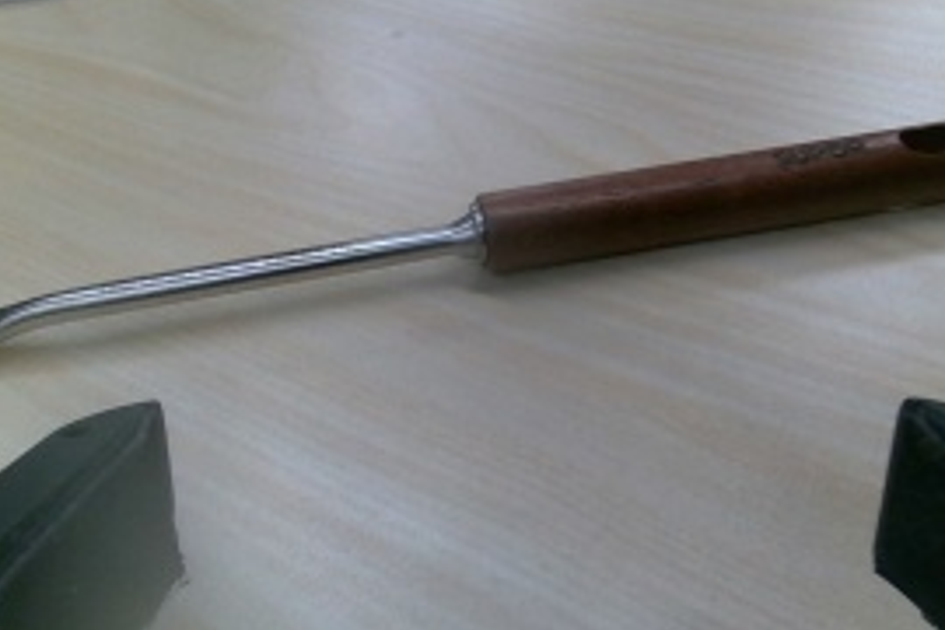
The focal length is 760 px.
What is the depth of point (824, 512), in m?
0.14
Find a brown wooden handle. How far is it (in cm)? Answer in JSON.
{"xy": [782, 187], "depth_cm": 16.8}
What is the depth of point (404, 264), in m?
0.18
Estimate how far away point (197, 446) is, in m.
0.15
